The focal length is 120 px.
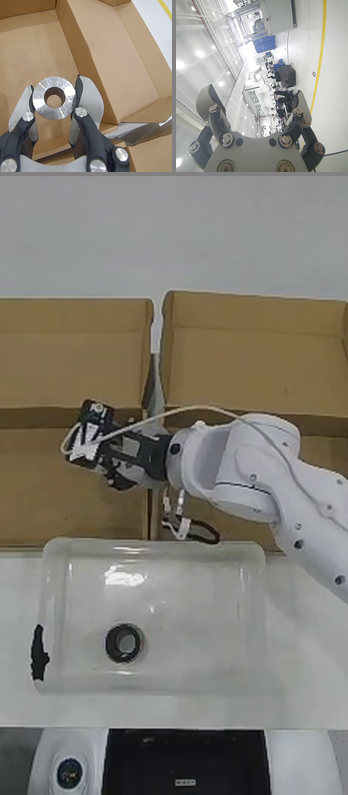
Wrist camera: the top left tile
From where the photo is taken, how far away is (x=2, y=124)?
19.9 cm

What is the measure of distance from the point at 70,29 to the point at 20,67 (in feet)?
0.46

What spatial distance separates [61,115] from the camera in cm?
10.5

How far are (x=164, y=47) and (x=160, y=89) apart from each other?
1.17 meters

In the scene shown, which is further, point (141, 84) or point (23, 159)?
point (141, 84)

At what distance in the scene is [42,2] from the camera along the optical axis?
266 mm

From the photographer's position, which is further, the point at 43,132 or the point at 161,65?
the point at 161,65

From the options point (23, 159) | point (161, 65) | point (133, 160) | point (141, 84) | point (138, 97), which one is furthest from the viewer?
point (161, 65)

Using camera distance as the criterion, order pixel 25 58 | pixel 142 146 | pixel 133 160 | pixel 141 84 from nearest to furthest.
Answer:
pixel 133 160 → pixel 142 146 → pixel 25 58 → pixel 141 84

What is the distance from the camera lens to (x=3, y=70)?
0.22m

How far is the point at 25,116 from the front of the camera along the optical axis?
0.08m

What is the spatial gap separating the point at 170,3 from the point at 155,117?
196.8 centimetres

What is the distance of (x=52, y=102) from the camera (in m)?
0.24

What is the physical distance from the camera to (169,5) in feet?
5.13

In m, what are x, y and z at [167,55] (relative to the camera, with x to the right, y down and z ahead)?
(0.773, -0.297, 1.284)

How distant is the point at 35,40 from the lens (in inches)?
10.34

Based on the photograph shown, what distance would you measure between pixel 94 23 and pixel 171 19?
1655 mm

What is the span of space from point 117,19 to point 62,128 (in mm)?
341

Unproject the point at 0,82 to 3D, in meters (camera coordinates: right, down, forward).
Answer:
(-0.178, -0.007, 0.216)

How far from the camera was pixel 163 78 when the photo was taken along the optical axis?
358mm

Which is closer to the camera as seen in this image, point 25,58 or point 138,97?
point 25,58

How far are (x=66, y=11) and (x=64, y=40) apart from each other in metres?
0.06

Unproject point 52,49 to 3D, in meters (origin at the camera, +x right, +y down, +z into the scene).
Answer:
(-0.081, -0.085, 0.269)
